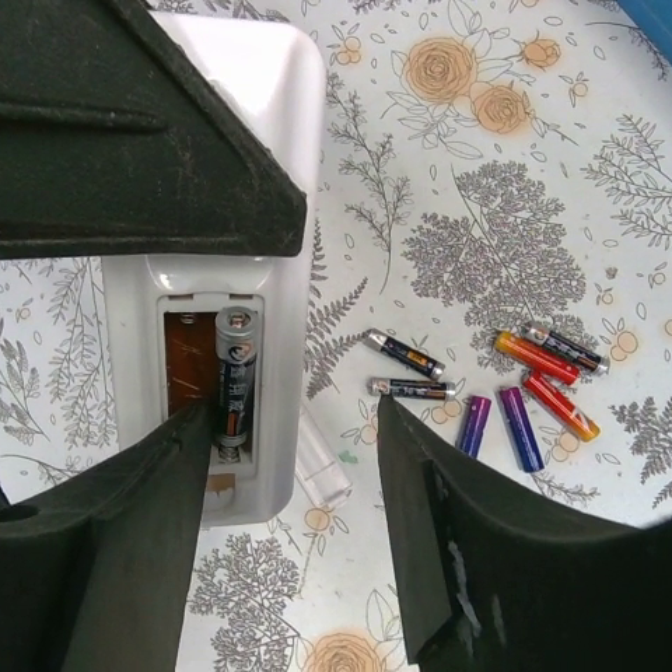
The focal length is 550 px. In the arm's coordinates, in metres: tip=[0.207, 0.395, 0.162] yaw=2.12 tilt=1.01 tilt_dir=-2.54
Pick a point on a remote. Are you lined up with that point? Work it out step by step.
Remote: pixel (270, 100)
Spot straight below the gripper: (293, 412)
Gap right in the image ≈ 0.001 m
Gap up in the image ≈ 0.061 m
Image right, in the arm's axes = (cos(yaw), sin(yaw)) = (cos(2.12), sin(2.12)) = (-0.522, 0.853)
Image up, in the arm's axes = (-sin(yaw), cos(yaw)) = (-0.853, -0.522)
Move = gap right × image right + gap up × image up = 0.001 × (-0.522, 0.853) + 0.061 × (-0.853, -0.522) = (-0.053, -0.031) m
Target = tip + move = (0.207, 0.395) + (-0.053, -0.031) = (0.154, 0.364) m
Length of the move = √((-0.053)² + (-0.031)²) = 0.061 m
Lined up (within 0.02 m)? 0.061 ≥ 0.02, so no
